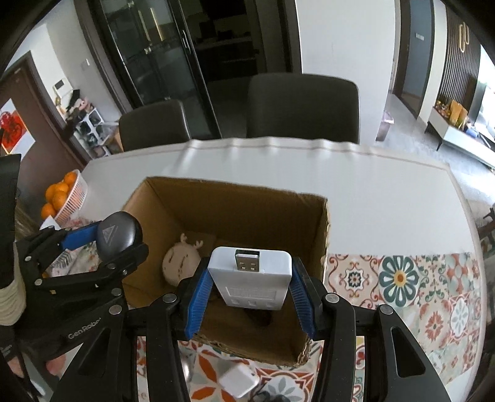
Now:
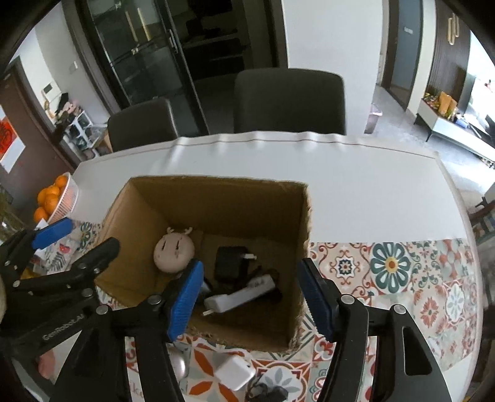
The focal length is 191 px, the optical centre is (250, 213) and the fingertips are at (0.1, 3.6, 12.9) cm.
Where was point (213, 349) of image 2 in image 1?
[218, 356]
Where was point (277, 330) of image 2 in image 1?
[284, 340]
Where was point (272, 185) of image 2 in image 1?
[291, 197]
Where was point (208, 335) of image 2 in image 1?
[217, 344]
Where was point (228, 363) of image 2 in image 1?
[233, 370]
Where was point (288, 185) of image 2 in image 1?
[307, 197]
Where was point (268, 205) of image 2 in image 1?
[283, 217]
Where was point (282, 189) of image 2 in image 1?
[301, 201]
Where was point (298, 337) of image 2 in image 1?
[307, 351]
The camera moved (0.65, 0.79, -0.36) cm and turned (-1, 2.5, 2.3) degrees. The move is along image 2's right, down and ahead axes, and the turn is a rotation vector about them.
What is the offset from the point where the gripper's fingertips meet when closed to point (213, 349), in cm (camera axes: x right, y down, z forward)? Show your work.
Same point in image 1: (218, 356)
Lens distortion: too large to triangulate
Depth ~ 23.6 cm
Right of the camera ~ -5.7 cm
Down from the camera ~ 21.1 cm
From the fingertips = (right, down, depth) - fingertips = (-5.7, 21.1, 23.6) - (0.1, 3.6, 12.9) = (-5.8, 17.5, 10.7) cm
Between the fingers? no
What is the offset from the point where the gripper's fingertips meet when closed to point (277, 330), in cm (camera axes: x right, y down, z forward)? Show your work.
Same point in image 1: (284, 340)
Lens distortion: too large to triangulate
Depth ~ 23.3 cm
Right of the camera ~ 4.0 cm
Down from the camera ~ 16.6 cm
From the fingertips = (right, down, depth) - fingertips = (4.0, 16.6, 23.3) - (0.1, 3.6, 12.9) = (3.9, 13.0, 10.4) cm
Between the fingers? no
